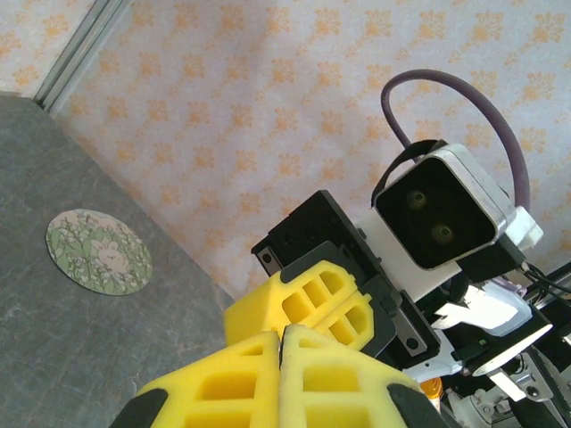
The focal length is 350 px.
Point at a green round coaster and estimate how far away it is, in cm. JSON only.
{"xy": [92, 245], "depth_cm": 57.5}
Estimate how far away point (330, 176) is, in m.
0.740
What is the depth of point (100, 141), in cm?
80.4
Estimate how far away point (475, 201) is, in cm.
13.4
